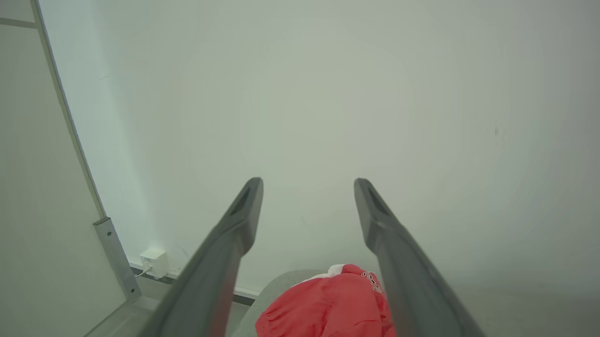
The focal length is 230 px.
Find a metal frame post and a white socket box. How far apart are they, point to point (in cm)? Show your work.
Metal frame post: at (114, 257), depth ≈ 67.5 cm
White socket box: at (154, 262), depth ≈ 77.1 cm
Difference in the image plane ≈ 8.3 cm
Depth difference = 77.1 - 67.5 = 9.6 cm
Straight-line distance = sqrt(difference in the image plane^2 + depth difference^2) = sqrt(8.3^2 + 9.6^2) = 12.7 cm
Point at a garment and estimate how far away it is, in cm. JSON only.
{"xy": [327, 304], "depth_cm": 27.8}
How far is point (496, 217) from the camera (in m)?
0.439
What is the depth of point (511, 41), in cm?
36.3
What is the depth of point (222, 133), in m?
0.584
